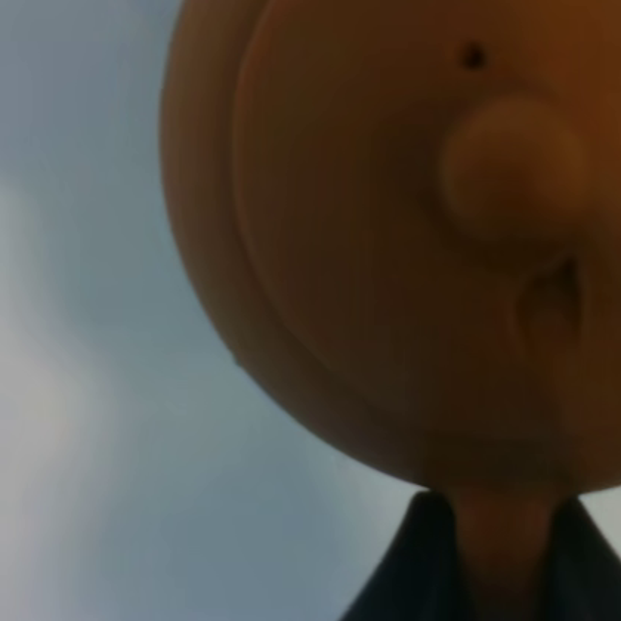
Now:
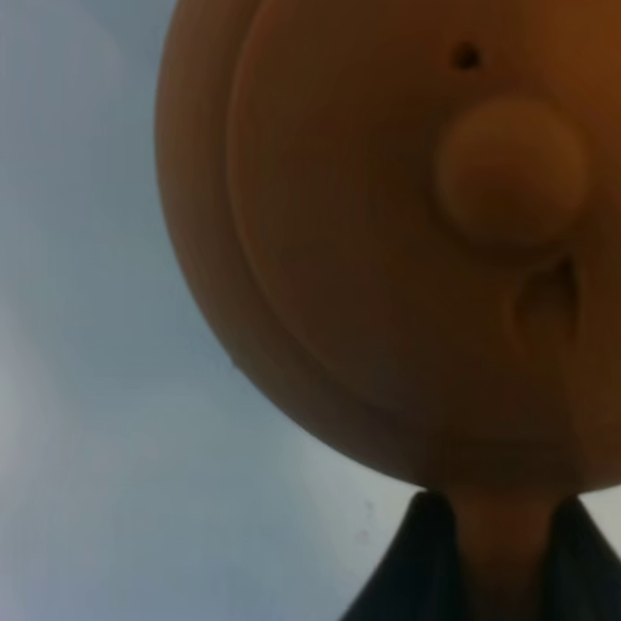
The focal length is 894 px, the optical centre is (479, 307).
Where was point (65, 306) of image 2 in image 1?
[99, 297]
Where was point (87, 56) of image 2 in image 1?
[106, 85]
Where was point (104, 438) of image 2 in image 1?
[137, 408]
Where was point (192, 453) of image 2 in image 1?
[213, 417]
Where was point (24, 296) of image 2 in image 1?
[64, 290]
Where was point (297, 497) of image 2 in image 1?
[304, 451]
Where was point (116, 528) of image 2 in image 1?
[152, 486]
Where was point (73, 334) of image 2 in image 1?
[107, 321]
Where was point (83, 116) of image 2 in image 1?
[105, 135]
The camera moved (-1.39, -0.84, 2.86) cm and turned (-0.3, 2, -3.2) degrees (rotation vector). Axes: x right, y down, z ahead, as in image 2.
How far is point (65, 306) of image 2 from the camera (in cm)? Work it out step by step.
Match in image 1: (99, 297)
Lens distortion: small
With the camera's turn undone = (99, 297) rotated by (0.3, -2, 3.2) degrees = (63, 270)
Shift in y = 270 − 306 = -36 px
Pixels from centre = 270 − 307 = -37 px
Depth = (focal length × move down − pixels from centre × move ahead) / shift = (894 × (-0.84) − (-37) × 2.86) / (-36) = (-750.96 − (-105.82)) / (-36) = -645.14 / (-36) = 17.9 cm
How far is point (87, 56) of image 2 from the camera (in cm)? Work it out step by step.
Match in image 1: (106, 85)
Lens distortion: small
With the camera's turn undone = (106, 85) rotated by (0.3, -2, 3.2) degrees = (82, 55)
Shift in x = 82 − 87 = -5 px, too small to triangulate
Depth by eye ≈ 16.8 cm
